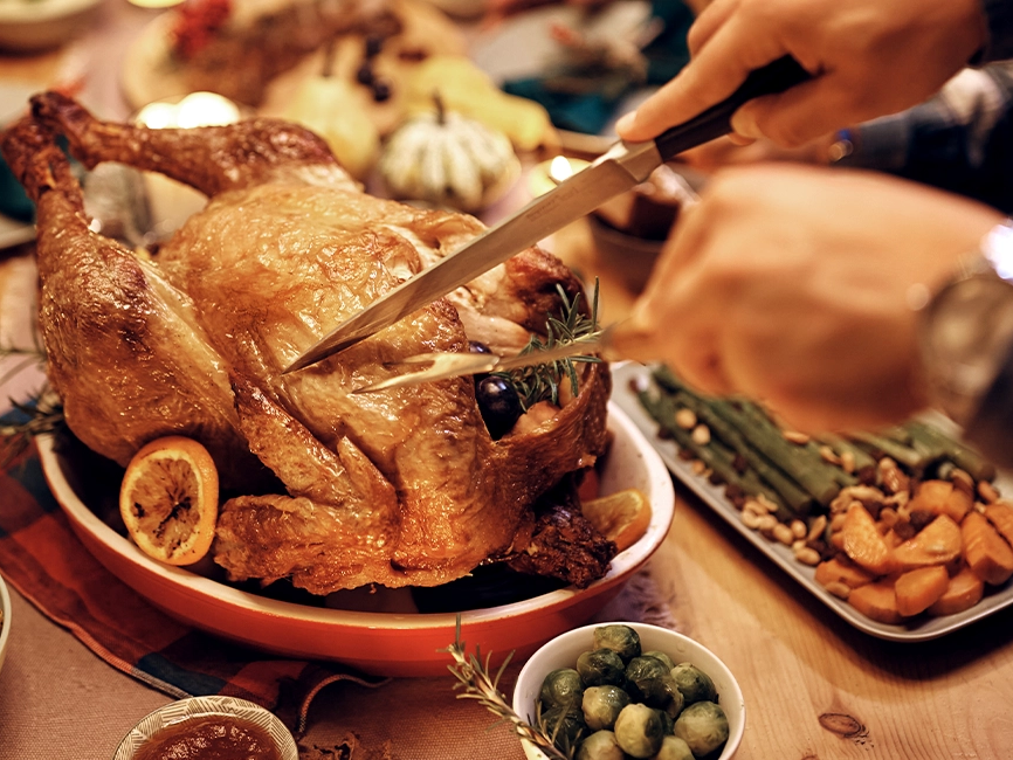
(1) What length does the carving knife have? Measure in centimetres. Roughly is fine.
Solution: around 30 cm
(2) Range to the orange rimmed bowl at <351, 624>? Measure in centimetres. Roughly is fine.
Solution: around 70 cm
(3) How far does the carving knife lie from the point of view of this shot? Measure in centimetres. Roughly is fine.
Solution: around 66 cm
